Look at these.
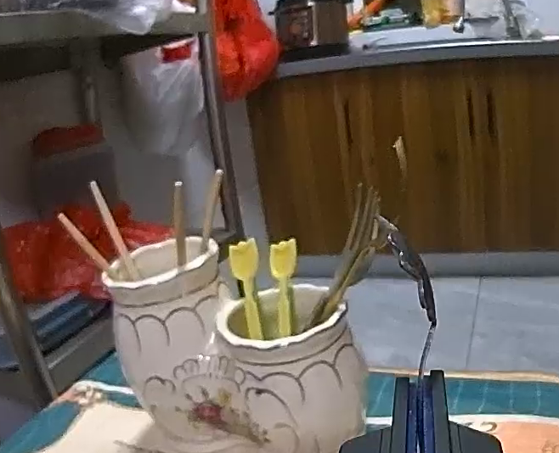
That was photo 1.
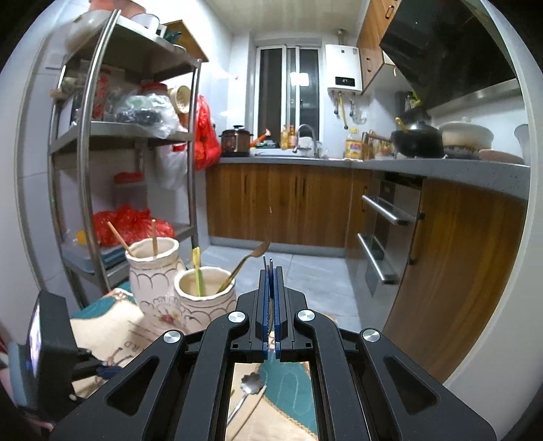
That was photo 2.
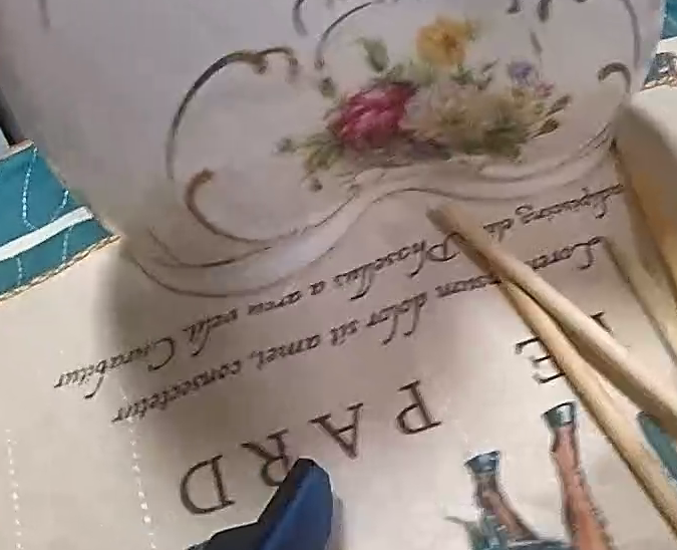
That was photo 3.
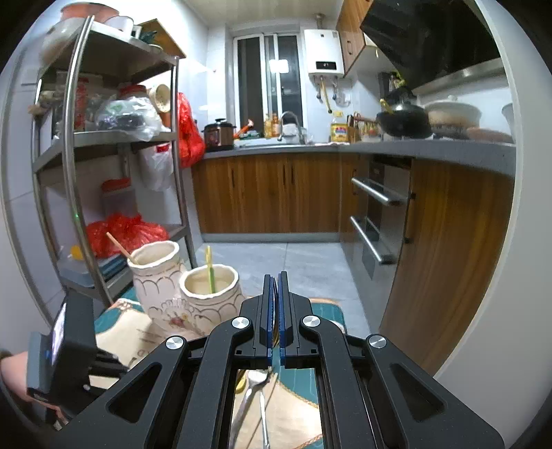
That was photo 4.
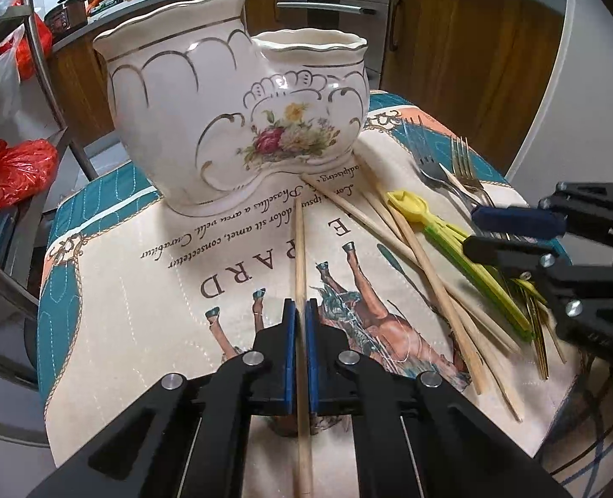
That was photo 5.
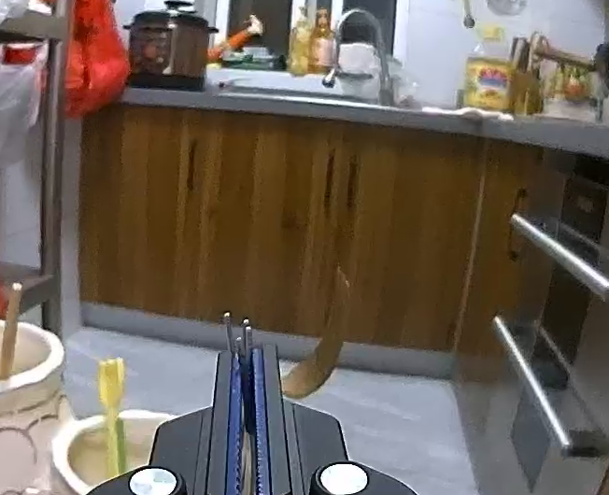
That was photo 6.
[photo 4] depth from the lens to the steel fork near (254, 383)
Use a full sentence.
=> Relative to the camera, the steel fork near (254, 383) sits at a depth of 20cm.
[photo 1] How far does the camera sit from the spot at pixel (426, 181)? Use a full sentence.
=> From where the picture was taken, the spot at pixel (426, 181) is about 165cm away.
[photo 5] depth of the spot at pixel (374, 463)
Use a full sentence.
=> Looking through the camera, the spot at pixel (374, 463) is about 4cm away.
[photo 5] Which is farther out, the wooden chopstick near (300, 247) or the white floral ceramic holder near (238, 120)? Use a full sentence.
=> Of the pair the wooden chopstick near (300, 247) and the white floral ceramic holder near (238, 120), the one farther out is the wooden chopstick.
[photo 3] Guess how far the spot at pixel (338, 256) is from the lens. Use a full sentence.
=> The spot at pixel (338, 256) lies at roughly 17cm from the camera.
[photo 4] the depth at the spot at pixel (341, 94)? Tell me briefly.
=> The depth of the spot at pixel (341, 94) is 173cm.
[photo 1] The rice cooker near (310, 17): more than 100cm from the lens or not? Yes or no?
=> Yes.
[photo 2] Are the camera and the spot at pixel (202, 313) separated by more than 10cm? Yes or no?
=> Yes.
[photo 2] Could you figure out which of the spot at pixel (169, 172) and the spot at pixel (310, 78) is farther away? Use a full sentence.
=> Between the spot at pixel (169, 172) and the spot at pixel (310, 78), the more distant from the lens is the spot at pixel (310, 78).
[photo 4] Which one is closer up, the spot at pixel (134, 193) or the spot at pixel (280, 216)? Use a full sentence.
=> Between the spot at pixel (134, 193) and the spot at pixel (280, 216), the one that comes first in depth is the spot at pixel (134, 193).
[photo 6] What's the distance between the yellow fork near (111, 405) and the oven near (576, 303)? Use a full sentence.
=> The straight-line distance between the yellow fork near (111, 405) and the oven near (576, 303) is 73cm.
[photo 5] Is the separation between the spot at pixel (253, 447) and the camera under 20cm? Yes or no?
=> Yes.
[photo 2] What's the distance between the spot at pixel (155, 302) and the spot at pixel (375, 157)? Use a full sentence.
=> In the real scene, the spot at pixel (155, 302) and the spot at pixel (375, 157) are separated by 190cm, point to point.
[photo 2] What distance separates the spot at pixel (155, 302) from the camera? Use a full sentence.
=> Looking through the camera, the spot at pixel (155, 302) is about 23cm away.
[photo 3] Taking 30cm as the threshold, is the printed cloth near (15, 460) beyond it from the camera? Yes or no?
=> No.
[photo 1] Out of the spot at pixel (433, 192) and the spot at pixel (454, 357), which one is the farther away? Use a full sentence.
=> Of the spot at pixel (433, 192) and the spot at pixel (454, 357), the one with the larger depth is the spot at pixel (433, 192).
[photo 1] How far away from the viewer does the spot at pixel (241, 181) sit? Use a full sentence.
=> Measured from the camera, the spot at pixel (241, 181) is 183cm away.
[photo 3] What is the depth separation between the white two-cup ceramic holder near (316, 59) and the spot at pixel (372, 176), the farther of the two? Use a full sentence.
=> Compared with the white two-cup ceramic holder near (316, 59), the spot at pixel (372, 176) is farther from the lens by 4cm.
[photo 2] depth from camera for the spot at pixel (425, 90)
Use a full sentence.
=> From the lens, the spot at pixel (425, 90) is about 83cm away.
